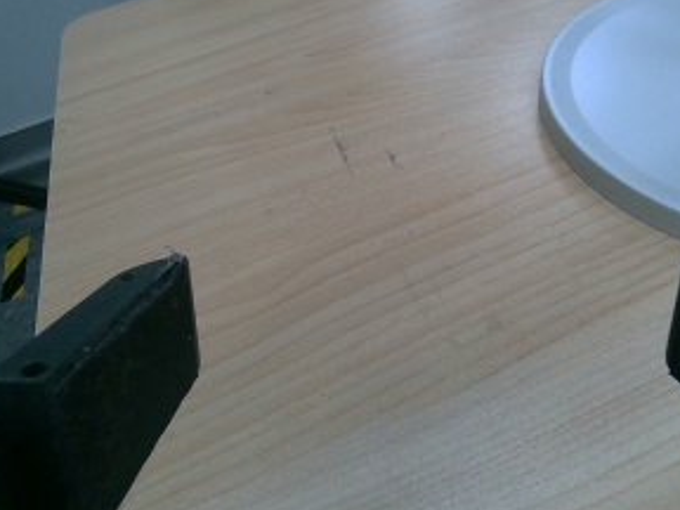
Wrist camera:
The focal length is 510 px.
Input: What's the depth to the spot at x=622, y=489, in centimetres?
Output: That's 13.8 centimetres.
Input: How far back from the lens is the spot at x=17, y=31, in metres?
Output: The spot at x=17, y=31 sits about 1.199 metres away.
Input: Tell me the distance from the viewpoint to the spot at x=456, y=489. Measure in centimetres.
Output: Looks like 14.7 centimetres.
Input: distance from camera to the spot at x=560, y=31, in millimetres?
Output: It's 263 millimetres away.
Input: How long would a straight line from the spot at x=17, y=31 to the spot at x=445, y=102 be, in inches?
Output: Estimated: 50.9 inches.
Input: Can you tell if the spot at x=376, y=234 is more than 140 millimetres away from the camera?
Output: yep
